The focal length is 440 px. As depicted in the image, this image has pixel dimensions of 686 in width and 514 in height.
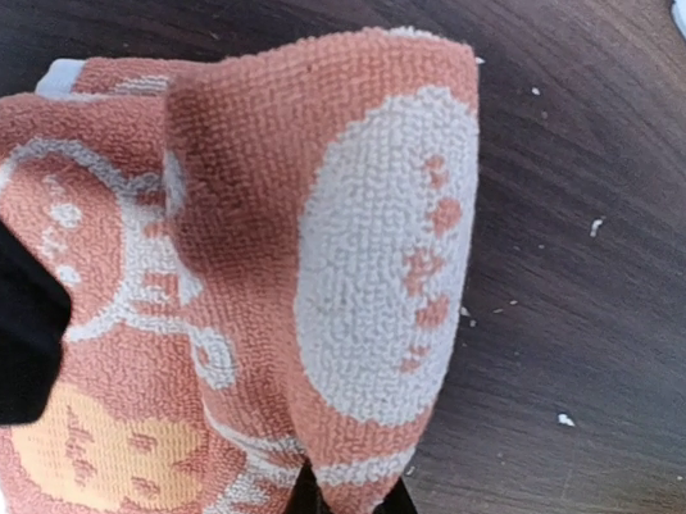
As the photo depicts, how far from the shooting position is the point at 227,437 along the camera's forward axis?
0.091 m

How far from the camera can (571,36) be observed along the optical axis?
12.2 centimetres

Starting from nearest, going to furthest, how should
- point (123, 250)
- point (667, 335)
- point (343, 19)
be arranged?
point (123, 250) → point (343, 19) → point (667, 335)

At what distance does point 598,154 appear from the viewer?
12.7cm

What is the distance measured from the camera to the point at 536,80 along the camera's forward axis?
0.399ft

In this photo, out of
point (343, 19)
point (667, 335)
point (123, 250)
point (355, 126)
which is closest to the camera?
point (355, 126)

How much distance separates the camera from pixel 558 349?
5.13 inches

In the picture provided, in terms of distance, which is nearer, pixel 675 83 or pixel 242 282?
pixel 242 282

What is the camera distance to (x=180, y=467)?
10.1 cm

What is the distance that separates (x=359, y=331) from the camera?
0.206 ft

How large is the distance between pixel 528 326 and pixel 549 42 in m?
0.093

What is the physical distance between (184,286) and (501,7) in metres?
0.125

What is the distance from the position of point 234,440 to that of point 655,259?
0.503 ft

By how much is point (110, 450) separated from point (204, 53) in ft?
0.366

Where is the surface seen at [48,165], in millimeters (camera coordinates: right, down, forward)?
(-68, -20, 82)

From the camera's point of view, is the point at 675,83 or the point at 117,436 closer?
the point at 117,436

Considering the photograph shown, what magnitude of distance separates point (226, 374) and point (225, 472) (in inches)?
1.22

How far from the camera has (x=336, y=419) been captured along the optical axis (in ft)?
0.215

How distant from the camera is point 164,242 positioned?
90 millimetres

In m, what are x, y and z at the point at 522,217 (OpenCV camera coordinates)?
(0.055, -0.012, 0.124)

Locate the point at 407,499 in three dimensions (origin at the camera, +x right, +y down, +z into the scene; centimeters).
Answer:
(1.2, 4.5, 7.2)

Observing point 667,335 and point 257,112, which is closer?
point 257,112

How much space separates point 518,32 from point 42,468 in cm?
19.7
